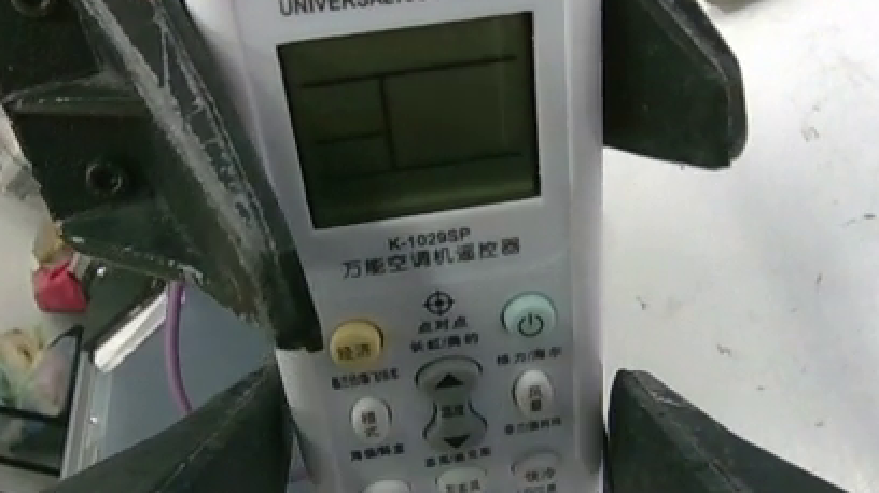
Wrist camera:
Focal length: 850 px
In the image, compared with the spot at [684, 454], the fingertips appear higher.
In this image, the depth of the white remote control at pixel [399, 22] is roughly 98 mm.
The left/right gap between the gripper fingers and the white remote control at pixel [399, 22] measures 5 mm left.
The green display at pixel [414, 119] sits 105 mm from the camera.
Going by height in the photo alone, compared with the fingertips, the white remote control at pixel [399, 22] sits higher.
